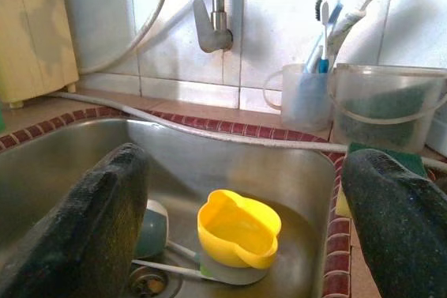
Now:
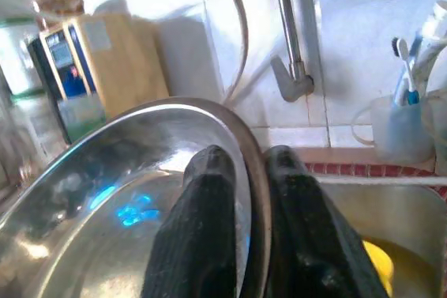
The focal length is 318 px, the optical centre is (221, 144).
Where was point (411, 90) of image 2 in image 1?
[323, 58]
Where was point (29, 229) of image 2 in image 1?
out of view
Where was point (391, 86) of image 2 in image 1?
[304, 54]
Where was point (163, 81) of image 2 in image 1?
[62, 5]
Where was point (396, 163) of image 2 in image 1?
[298, 129]
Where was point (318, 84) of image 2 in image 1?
[237, 41]
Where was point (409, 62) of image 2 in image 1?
[327, 29]
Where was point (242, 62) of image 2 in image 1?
[160, 1]
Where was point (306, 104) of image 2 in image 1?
[221, 61]
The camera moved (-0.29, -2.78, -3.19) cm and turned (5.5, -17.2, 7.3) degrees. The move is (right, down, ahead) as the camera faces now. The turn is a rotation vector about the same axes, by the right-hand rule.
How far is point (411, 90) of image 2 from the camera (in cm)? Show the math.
In image 1: (323, 58)
Lens distortion: small
With the camera's turn undone = (323, 58) rotated by (-5.5, 17.2, -7.3) degrees = (427, 59)
Parallax in y = 59 - 90 = -31 px
Pixels from centre = 59 - 144 = -85 px
Depth = (focal length · move down - pixels from centre · move ahead) / parallax = (318 · (-2.78) - (-85) · (-3.19)) / (-31) = (-884.04 - 271.15) / (-31) = -1155.19 / (-31) = 37.3 cm
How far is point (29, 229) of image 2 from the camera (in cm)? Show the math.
In image 1: out of view, so can't triangulate
Depth by eye ≈ 17.8 cm
